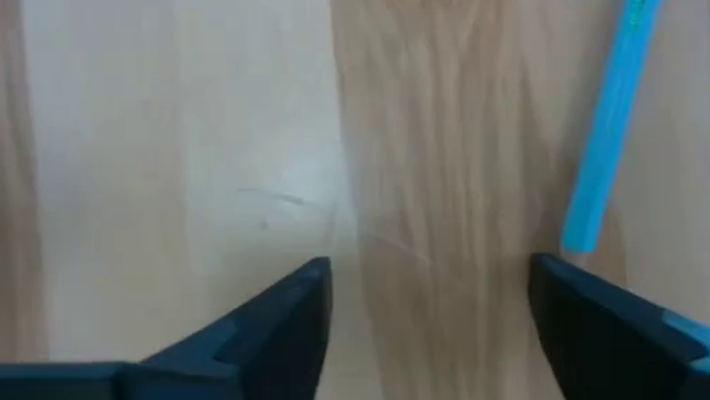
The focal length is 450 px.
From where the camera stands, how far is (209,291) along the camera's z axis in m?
0.121

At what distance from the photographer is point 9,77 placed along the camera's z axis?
13.1 cm

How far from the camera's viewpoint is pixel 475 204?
0.110 metres

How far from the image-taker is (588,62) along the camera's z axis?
105 mm

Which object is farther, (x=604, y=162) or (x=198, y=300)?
(x=198, y=300)

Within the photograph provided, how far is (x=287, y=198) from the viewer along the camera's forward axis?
11.7 centimetres

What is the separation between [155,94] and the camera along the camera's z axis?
0.405ft

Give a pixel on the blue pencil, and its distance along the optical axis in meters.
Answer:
(616, 99), 0.101 meters

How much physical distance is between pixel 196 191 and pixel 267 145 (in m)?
0.023

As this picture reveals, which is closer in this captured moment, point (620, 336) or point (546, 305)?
point (620, 336)

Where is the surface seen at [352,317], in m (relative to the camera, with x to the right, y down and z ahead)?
(0.000, 0.030, 0.115)

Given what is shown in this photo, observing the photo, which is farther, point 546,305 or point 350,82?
point 350,82

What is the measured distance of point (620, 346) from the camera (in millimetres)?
68

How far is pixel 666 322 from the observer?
0.066 m

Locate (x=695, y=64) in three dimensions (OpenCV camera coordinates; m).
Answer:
(0.081, -0.032, 0.101)

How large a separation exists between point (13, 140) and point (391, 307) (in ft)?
0.374

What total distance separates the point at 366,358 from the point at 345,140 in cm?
5.6

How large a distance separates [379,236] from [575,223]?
47 millimetres
